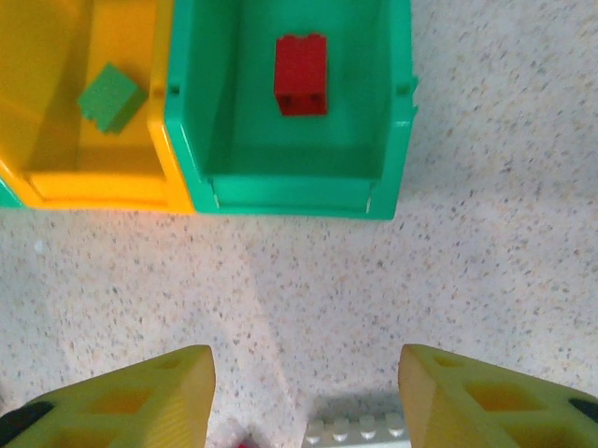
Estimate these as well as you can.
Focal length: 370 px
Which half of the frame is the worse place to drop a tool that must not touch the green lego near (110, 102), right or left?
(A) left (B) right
(A)
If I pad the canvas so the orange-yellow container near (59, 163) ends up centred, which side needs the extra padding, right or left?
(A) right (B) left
(B)
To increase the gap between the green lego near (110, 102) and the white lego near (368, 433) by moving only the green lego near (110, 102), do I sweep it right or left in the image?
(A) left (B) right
(A)
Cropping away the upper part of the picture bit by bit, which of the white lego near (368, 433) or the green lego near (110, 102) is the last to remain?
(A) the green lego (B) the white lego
(B)
